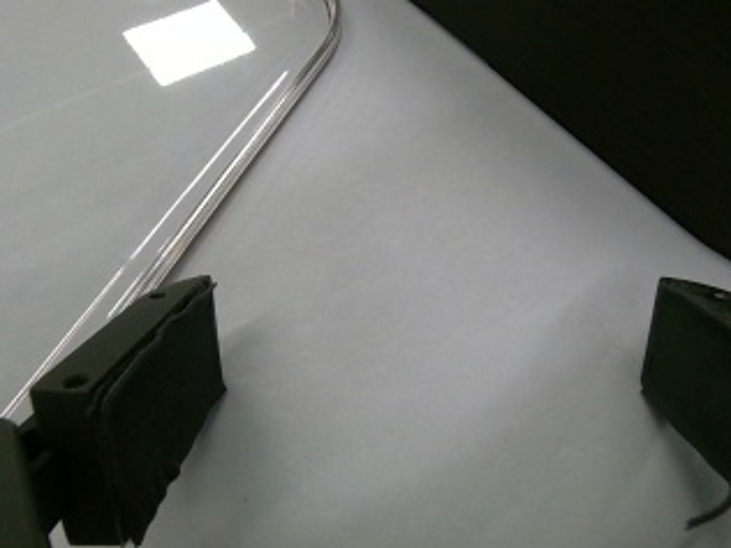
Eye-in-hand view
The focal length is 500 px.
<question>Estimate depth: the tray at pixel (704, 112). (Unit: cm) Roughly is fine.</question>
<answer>9 centimeters</answer>
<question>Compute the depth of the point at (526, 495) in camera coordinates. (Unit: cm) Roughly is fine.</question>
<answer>9 centimeters</answer>
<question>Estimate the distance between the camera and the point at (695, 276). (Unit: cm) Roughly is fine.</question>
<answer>11 centimeters</answer>
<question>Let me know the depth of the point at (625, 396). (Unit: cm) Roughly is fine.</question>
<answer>10 centimeters</answer>
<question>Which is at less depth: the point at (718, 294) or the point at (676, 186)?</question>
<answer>The point at (718, 294)</answer>
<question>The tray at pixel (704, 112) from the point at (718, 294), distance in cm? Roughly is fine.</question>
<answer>4 centimeters</answer>
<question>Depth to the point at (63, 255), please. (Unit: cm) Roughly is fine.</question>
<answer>12 centimeters</answer>
